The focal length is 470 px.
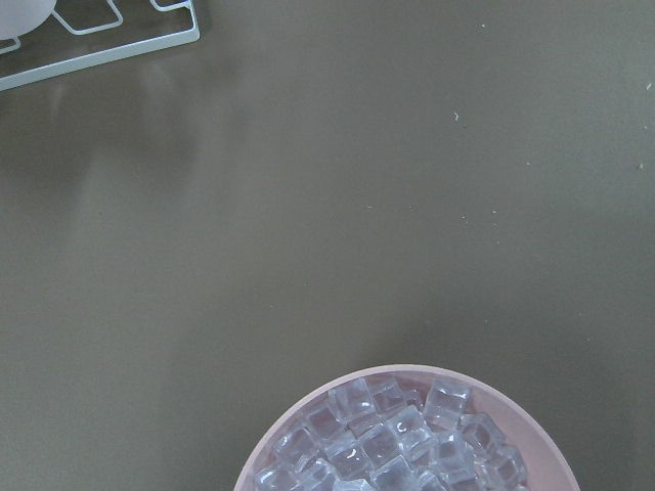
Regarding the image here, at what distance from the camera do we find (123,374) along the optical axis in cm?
36.2

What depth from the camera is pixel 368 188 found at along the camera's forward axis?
0.384 m

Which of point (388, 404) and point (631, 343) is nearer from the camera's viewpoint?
point (388, 404)

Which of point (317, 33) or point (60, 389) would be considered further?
point (317, 33)

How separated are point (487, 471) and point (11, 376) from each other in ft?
1.151

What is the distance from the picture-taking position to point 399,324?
1.205ft

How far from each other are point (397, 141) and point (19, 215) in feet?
1.023

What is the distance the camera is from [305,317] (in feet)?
1.208

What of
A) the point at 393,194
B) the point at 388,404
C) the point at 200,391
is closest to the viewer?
the point at 388,404

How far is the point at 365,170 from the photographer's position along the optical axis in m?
0.386

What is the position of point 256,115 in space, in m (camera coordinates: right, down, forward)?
(-0.059, -0.110, 0.394)

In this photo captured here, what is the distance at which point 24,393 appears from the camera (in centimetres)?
36.0

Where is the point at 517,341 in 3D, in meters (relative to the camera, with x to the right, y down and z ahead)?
(0.146, 0.072, 0.365)

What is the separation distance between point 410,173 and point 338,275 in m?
0.102

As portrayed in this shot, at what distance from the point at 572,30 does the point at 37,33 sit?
0.456 meters

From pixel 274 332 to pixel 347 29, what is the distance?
26.2cm

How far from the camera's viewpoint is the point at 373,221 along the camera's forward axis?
0.380 m

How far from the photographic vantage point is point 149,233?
37.9 cm

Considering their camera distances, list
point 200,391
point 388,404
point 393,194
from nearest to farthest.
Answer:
point 388,404
point 200,391
point 393,194

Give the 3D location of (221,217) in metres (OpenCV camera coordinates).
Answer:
(-0.085, -0.024, 0.381)

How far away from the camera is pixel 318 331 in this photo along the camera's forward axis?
36.6 centimetres

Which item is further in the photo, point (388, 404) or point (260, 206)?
point (260, 206)

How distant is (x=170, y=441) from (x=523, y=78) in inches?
15.91
